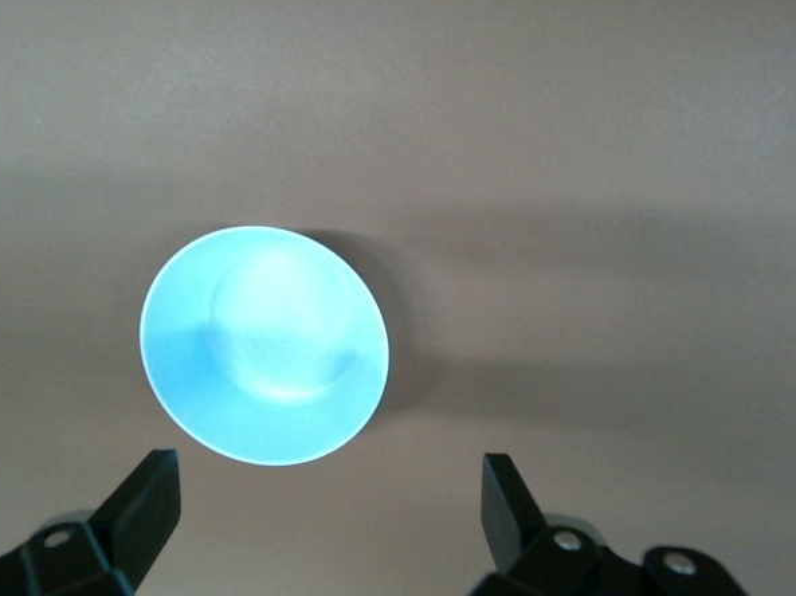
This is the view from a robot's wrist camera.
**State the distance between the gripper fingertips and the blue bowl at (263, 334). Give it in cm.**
Around 13.3 cm

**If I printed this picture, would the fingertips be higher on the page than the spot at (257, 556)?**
Yes

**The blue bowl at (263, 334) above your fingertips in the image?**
Yes

